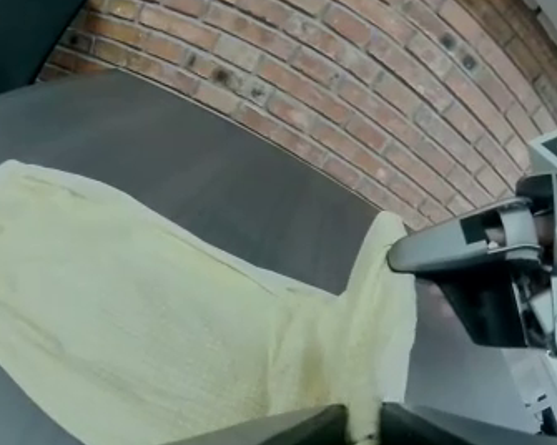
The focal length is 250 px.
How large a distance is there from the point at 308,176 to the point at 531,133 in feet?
2.028

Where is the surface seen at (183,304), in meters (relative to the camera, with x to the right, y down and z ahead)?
(-0.092, 0.073, 0.234)

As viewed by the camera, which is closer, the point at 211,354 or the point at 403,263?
the point at 403,263

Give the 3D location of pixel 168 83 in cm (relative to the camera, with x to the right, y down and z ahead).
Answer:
(-29.1, -35.5, 64.6)

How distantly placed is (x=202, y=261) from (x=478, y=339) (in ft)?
0.904

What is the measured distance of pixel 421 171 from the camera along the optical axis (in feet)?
1.981

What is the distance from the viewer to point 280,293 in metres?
0.290

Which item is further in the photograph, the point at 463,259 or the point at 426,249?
the point at 426,249

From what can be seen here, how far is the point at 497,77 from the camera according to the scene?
1.445 ft

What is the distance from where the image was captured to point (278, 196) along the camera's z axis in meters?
0.469

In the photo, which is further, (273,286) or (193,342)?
(273,286)

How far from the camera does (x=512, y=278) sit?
117 mm

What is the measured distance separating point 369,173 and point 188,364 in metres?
0.604

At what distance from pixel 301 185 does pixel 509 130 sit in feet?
1.857

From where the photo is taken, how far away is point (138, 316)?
0.209 m

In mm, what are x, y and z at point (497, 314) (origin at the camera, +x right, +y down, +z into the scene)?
(147, 58, 119)

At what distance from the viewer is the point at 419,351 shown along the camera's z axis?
295 millimetres

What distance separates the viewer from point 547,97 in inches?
15.91

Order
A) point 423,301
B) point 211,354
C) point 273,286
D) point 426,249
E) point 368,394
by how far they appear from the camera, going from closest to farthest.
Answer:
point 368,394 → point 426,249 → point 211,354 → point 273,286 → point 423,301

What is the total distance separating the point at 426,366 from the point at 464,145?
56.8cm

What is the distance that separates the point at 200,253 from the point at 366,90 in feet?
1.695

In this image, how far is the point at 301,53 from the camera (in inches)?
21.84

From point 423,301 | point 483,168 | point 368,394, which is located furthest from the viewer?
point 483,168
